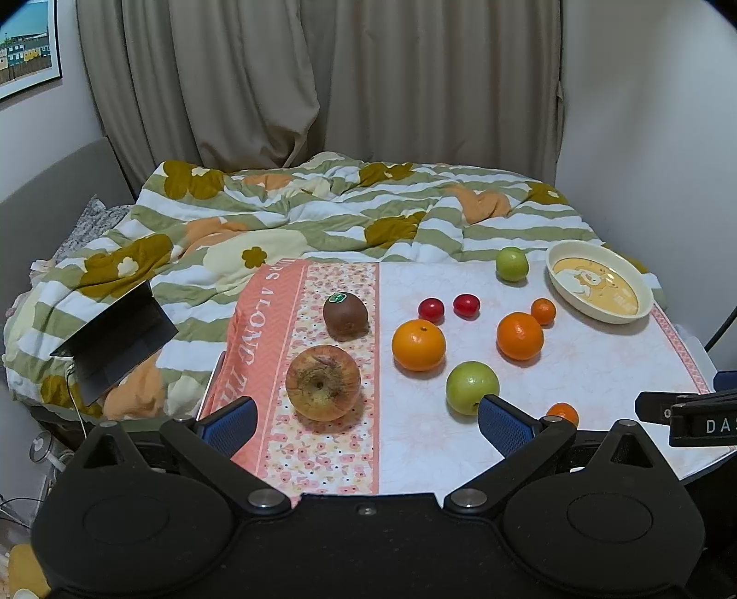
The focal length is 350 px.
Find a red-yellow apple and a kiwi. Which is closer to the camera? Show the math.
Red-yellow apple: at (323, 383), depth ~ 30.6 cm
Kiwi: at (346, 316), depth ~ 40.2 cm
Comparison: 30.6 < 40.2
Answer: red-yellow apple
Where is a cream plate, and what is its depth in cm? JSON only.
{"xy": [640, 300], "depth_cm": 42.9}
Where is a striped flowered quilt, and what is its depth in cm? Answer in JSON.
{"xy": [277, 217], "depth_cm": 102.2}
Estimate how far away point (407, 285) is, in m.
0.489
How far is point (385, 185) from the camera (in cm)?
119.3
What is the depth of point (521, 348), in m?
0.361
